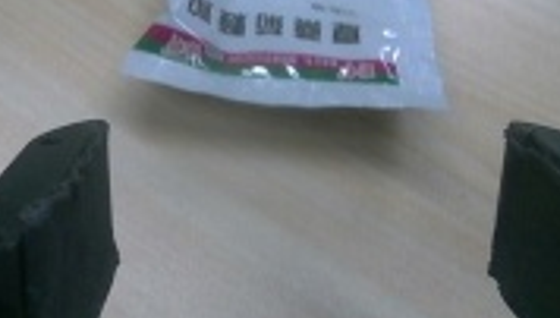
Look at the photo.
distance from camera to the sachet seen at <291, 7> in cm?
16.5 cm, roughly.
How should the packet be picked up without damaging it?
Grip it gently and avoid squeezing hard, so the packaging doesn't tear or burst.
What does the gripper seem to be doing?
It seems to be approaching a packet on the surface with its fingers open, probably to pick it up.
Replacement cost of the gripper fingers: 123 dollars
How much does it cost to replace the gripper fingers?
123 dollars
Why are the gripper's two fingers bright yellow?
They aren't yellow; both fingers are dark, close to black.
